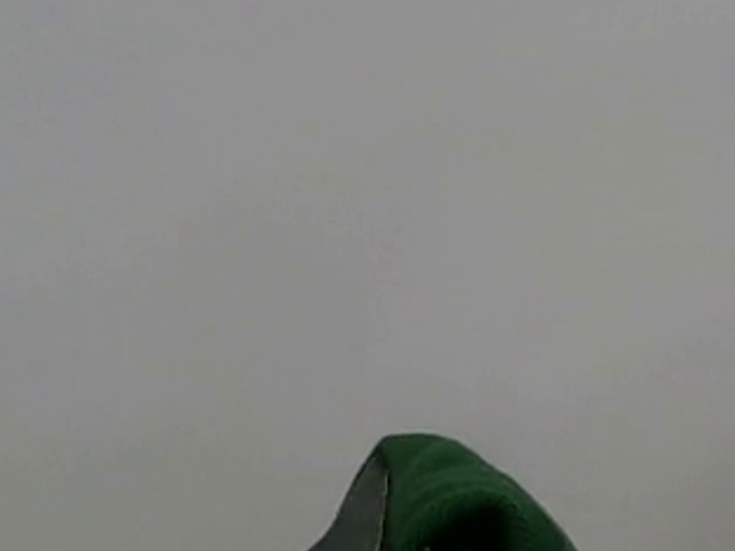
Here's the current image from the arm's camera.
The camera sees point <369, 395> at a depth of 18.0in.
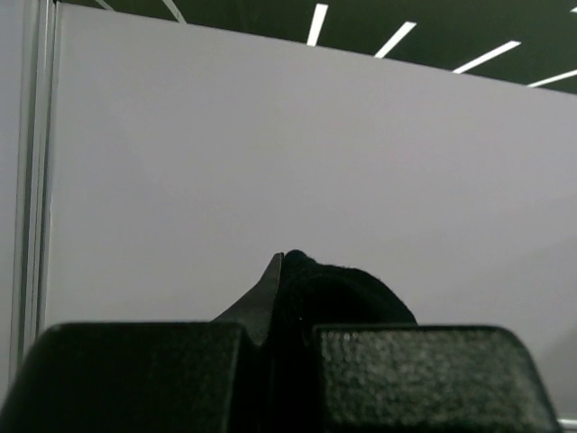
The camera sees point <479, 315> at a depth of 22.8in.
